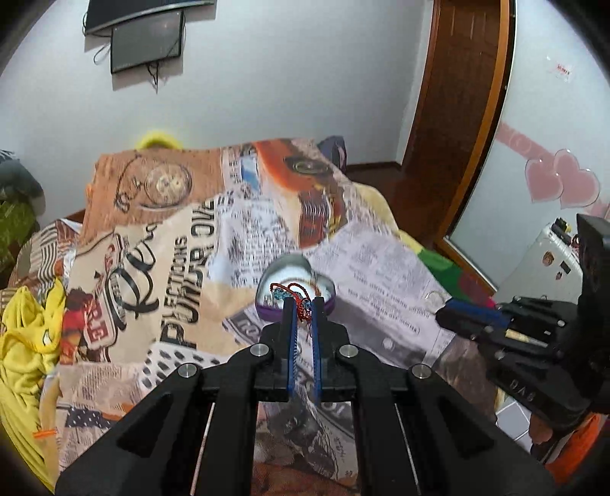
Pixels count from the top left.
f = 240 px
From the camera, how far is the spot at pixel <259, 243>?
~372 mm.
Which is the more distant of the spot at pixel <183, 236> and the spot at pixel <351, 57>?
The spot at pixel <351, 57>.
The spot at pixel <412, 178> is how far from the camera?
~1998 mm.
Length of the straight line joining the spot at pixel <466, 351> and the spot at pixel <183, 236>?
~457 mm.
